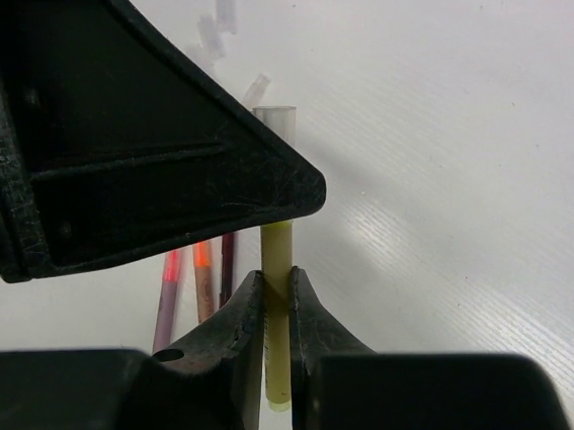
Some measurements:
Prompt: Say how far the surface at (176, 15) is from the surface at (317, 233). Give it in inches.
Response: Straight line: 9.5 inches.

Prompt: How far is the surface at (479, 160) from where the picture was taken, in inches?
Response: It's roughly 10.6 inches from the lens.

Prompt: Tell me how far it is between the surface at (154, 306) and the surface at (479, 160). Give it in inches.
Response: 10.4 inches or so.

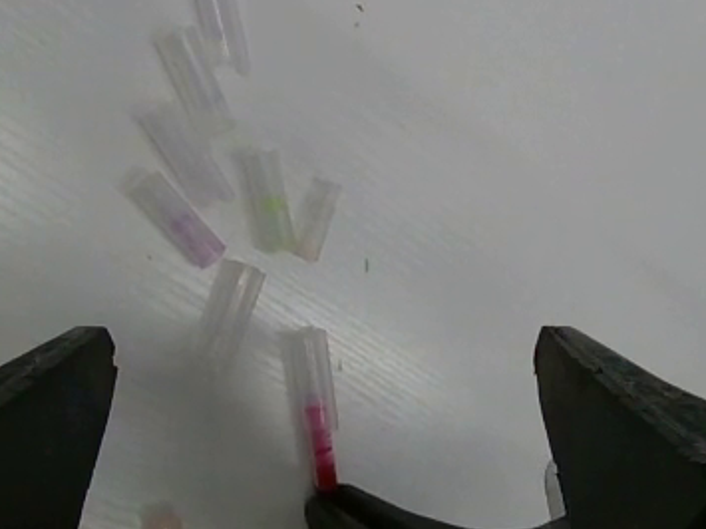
Prompt: Say how far the surface at (512, 378) is from the surface at (514, 12). Give it in inches.
Response: Straight line: 6.7 inches.

Prompt: How far is the surface at (331, 231) from where the picture was taken, in inches?
Response: It's roughly 12.6 inches from the lens.

Prompt: Tell me how far it is between the surface at (331, 231) and the surface at (166, 225). Give it in inches.
Response: 2.7 inches or so.

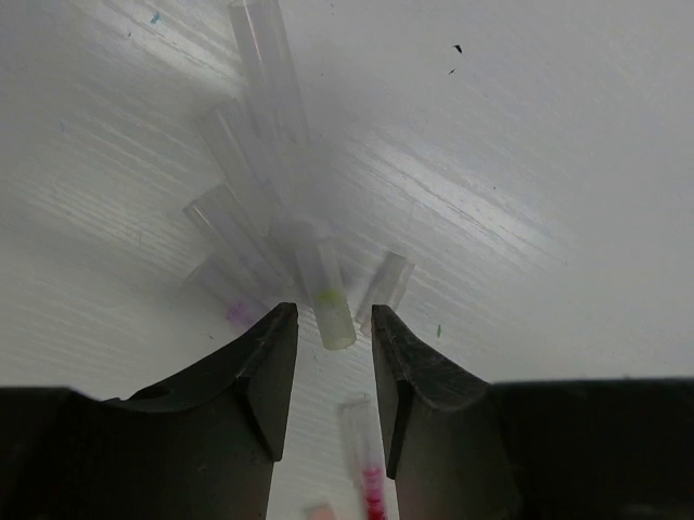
Prompt: Say how far the surface at (668, 236) is from the surface at (283, 355). Give it in inches.
Response: Straight line: 6.9 inches.

Prompt: How far is the surface at (668, 236) from where the picture was taken, in inches?
Response: It's roughly 7.2 inches from the lens.

Prompt: Tell me how far it is between the surface at (143, 156) and the surface at (291, 501). Give it in inches.
Response: 6.2 inches or so.

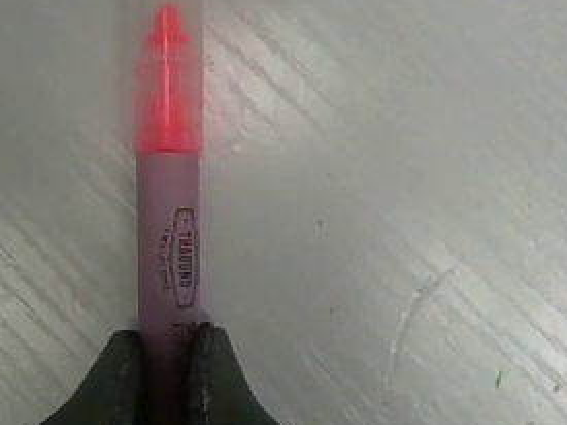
Prompt: Say how far the surface at (165, 197) is from the surface at (355, 176). Give it in inches.
Response: Straight line: 1.3 inches.

Prompt: How far is the surface at (182, 316) from where the picture was taken, in inches?
Response: It's roughly 5.4 inches from the lens.

Prompt: Tell me how far it is between the surface at (304, 291) and the surface at (182, 316). Give it in inches.
Response: 0.9 inches or so.

